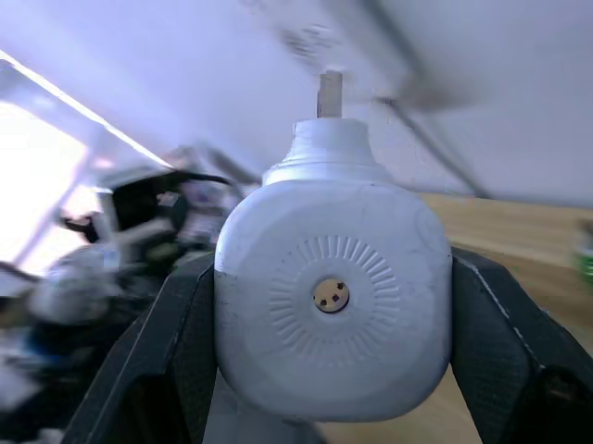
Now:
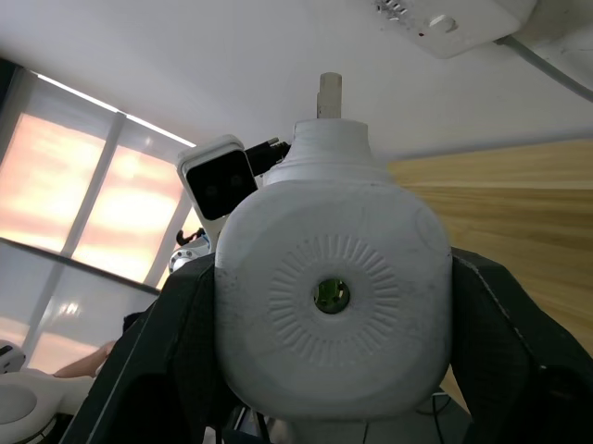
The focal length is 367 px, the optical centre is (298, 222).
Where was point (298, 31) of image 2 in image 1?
[217, 41]
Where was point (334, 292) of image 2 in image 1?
moved
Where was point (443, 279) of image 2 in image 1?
on the gripper
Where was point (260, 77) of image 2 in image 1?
[173, 73]
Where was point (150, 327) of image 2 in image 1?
on the gripper
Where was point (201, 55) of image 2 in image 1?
[112, 34]
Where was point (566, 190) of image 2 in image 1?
hidden
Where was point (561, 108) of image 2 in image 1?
[427, 167]
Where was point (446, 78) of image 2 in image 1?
hidden
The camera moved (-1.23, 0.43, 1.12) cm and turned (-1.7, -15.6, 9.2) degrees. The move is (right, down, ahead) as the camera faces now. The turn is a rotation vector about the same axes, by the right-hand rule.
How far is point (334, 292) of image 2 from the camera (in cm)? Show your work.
Same point in image 1: it moved, so can't triangulate
Depth ≈ 8.6 cm
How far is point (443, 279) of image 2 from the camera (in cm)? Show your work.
Same point in image 1: it moves with the camera, so can't triangulate
Depth ≈ 8.4 cm
